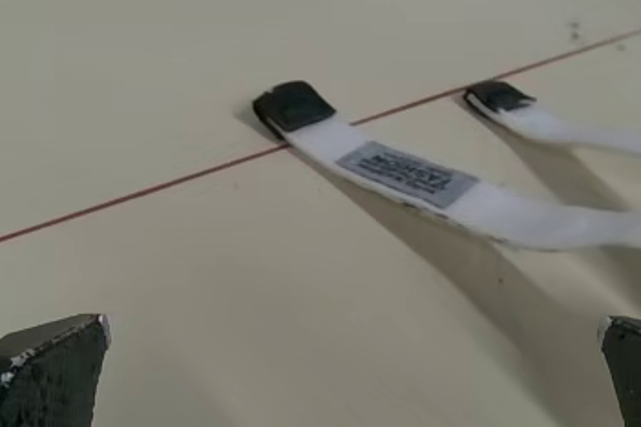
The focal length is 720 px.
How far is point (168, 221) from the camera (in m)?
0.193
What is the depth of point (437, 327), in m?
0.185
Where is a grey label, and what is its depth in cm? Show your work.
Pixel: (417, 176)
Edge pixels: (354, 151), (463, 195)
Apparent span = √((463 − 354)² + (195 − 151)²) = 118 px
Actual span ≈ 3.7 cm
Depth = focal length × actual span / apparent span = 720 × 3.7 / 118 = 22.6 cm
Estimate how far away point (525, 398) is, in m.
0.173
